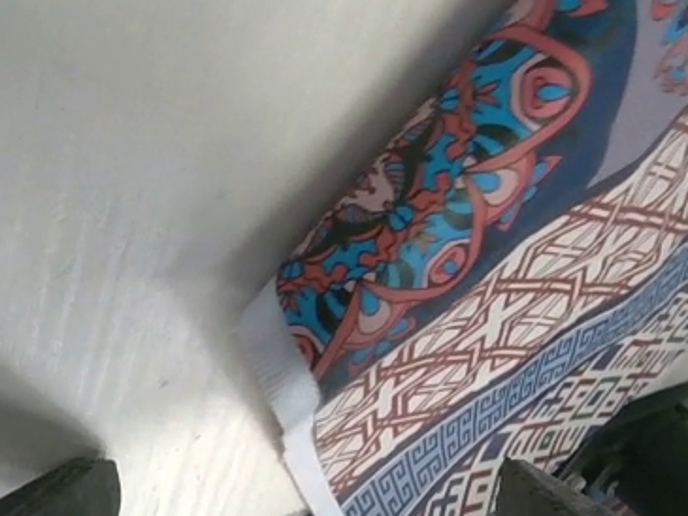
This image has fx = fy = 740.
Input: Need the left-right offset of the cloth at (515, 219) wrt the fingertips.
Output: Right: 0.040 m.
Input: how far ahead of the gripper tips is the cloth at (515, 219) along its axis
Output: 0.024 m.
